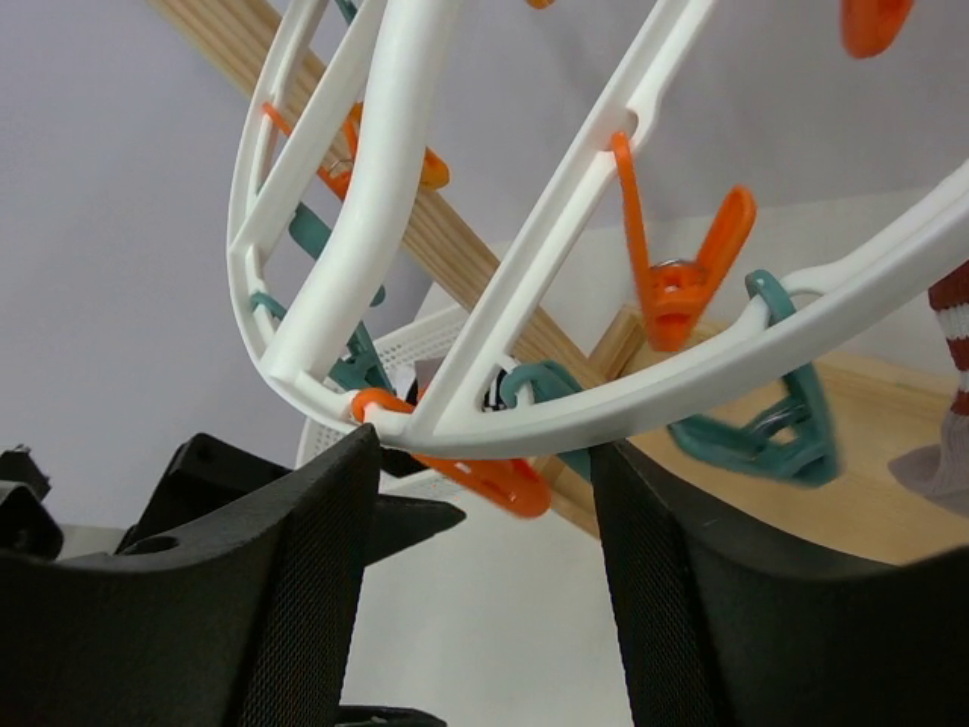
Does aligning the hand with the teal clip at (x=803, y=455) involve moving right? Yes
